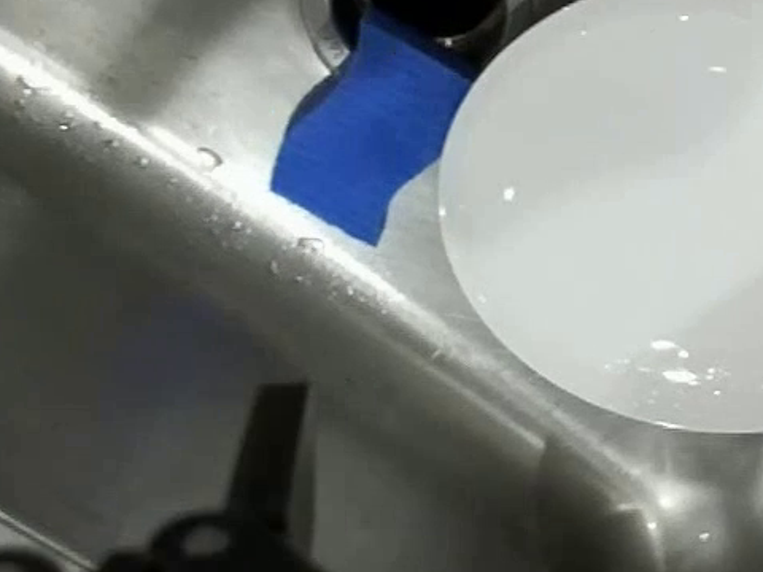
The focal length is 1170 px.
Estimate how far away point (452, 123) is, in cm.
57.6
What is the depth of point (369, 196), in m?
0.618
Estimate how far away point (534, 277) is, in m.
0.623
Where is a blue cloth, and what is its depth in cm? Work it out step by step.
Location: (364, 140)
Edge pixels: (311, 212), (431, 43)
Size in pixels = √((431 − 311)² + (212 − 43)²) = 207 px
Real size ≈ 11.3 cm
Depth = focal length × real size / size in pixels = 1170 × 11.3 / 207 = 63.9 cm
